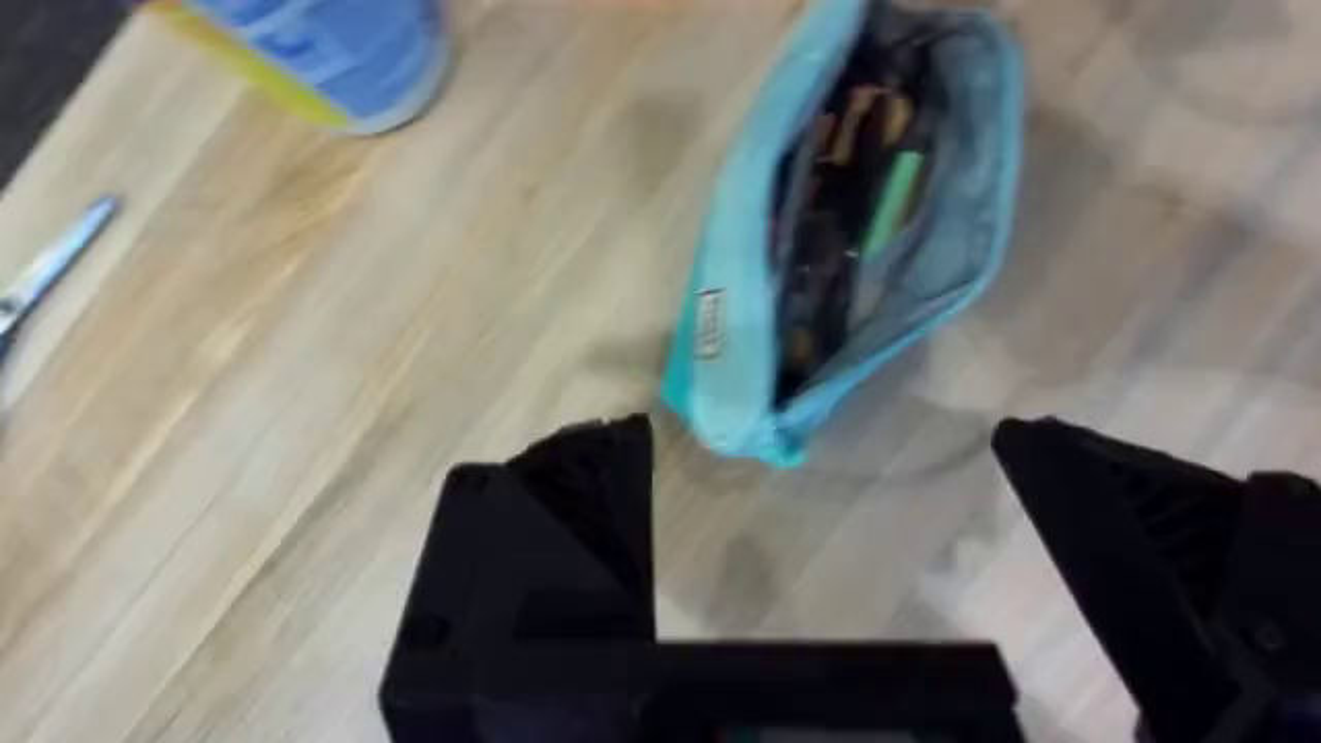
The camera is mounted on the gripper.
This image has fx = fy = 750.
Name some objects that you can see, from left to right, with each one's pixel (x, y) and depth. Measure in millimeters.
scissors: [40, 277], 437 mm
blue and yellow container: [353, 67], 352 mm
light blue pencil case: [719, 376], 343 mm
green pen: [907, 166], 353 mm

